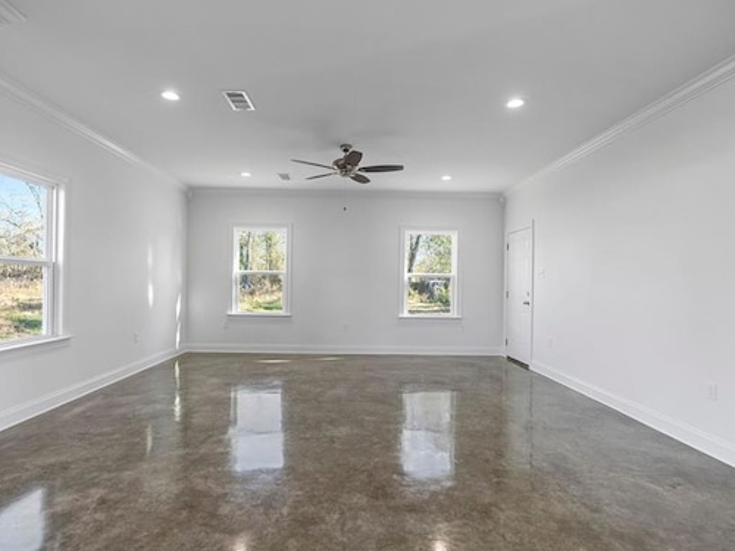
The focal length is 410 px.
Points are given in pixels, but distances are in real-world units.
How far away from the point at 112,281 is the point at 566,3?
5.00 metres

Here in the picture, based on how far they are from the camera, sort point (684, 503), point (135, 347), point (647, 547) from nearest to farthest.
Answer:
point (647, 547) → point (684, 503) → point (135, 347)

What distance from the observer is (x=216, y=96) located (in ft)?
11.4

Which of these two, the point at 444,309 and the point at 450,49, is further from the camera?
the point at 444,309

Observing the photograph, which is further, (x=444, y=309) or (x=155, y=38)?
(x=444, y=309)

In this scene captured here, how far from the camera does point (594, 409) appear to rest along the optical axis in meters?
4.17

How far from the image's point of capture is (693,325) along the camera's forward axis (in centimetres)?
332

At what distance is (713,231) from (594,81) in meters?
1.44

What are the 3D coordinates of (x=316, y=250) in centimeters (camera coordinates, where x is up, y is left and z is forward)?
(43, 89, 720)

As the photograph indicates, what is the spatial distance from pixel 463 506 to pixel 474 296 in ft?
17.2

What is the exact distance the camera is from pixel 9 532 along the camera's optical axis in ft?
6.36

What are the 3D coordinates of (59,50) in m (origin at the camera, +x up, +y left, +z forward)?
(1.54, 2.11, 2.83)

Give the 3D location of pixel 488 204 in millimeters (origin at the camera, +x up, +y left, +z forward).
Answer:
(1227, -2109, 7335)

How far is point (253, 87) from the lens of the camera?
10.9ft

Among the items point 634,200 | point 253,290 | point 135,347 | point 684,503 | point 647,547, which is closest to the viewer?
point 647,547

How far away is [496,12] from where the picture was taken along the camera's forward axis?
244 centimetres

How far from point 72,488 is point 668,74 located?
192 inches

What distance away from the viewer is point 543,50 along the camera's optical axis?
283 centimetres

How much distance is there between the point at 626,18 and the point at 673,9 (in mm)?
231

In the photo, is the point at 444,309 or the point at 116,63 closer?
the point at 116,63

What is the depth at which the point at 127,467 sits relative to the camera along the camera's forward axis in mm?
2668

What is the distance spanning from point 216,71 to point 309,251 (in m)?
4.25

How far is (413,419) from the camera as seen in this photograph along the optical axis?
3.75m
